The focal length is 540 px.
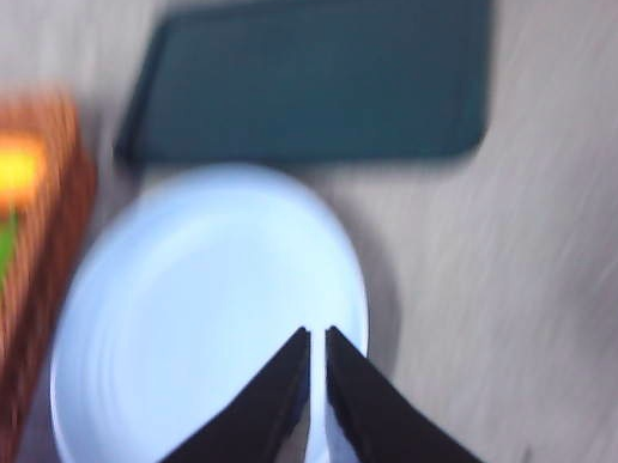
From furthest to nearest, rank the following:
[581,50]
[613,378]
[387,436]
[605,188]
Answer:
[581,50] > [605,188] > [613,378] > [387,436]

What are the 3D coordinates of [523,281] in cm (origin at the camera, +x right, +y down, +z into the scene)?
(10.3, 2.4, 26.0)

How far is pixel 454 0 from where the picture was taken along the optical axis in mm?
326

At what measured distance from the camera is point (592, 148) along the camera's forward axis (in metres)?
0.27

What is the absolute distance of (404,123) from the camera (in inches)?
12.19

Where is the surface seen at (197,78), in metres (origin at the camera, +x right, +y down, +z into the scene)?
(-0.081, -0.111, 0.391)

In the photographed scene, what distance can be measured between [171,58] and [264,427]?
1.247 ft

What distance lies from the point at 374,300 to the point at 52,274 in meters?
0.22

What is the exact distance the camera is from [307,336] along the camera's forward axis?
0.393 ft

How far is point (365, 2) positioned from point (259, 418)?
1.065 feet

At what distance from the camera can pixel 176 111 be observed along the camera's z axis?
39.0cm

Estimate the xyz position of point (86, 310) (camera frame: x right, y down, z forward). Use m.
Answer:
(-0.139, 0.050, 0.346)

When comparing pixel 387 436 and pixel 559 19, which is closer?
pixel 387 436

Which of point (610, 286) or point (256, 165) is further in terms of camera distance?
point (256, 165)

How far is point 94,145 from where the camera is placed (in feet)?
1.38

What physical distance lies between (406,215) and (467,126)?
59 millimetres

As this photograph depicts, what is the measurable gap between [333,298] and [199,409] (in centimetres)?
9.8

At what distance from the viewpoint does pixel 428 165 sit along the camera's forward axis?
0.30 meters

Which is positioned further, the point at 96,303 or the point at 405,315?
the point at 96,303

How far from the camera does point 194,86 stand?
0.39 meters

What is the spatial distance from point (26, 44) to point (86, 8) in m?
0.07

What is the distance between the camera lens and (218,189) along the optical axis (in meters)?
0.33

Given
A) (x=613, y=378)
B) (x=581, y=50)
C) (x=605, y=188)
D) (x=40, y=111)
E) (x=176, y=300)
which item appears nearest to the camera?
(x=613, y=378)
